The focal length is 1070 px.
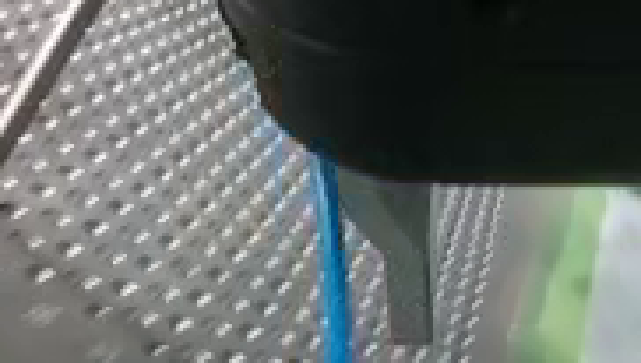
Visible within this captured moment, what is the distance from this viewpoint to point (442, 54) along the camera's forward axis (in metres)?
0.084

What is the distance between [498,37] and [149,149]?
358 millimetres

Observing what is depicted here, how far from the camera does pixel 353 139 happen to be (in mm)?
92

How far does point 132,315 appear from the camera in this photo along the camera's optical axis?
0.337 metres

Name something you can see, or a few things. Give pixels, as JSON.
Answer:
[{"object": "blue cable", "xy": [336, 333]}]

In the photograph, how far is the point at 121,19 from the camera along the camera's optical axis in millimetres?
517

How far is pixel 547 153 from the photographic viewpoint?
3.59 inches

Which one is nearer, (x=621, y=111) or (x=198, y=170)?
(x=621, y=111)

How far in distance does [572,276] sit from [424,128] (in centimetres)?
54.0

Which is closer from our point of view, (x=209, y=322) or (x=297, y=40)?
(x=297, y=40)

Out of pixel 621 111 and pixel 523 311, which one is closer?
pixel 621 111

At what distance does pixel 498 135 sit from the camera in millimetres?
90

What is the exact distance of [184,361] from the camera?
13.04 inches

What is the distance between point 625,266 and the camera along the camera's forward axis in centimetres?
69.9

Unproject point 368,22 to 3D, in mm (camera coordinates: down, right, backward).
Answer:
(-12, 4, -82)

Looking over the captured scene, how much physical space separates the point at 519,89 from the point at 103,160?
0.331m

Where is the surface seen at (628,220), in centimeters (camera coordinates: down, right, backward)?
(2.9, 23.6, -80.0)

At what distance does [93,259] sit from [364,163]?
26.6 cm
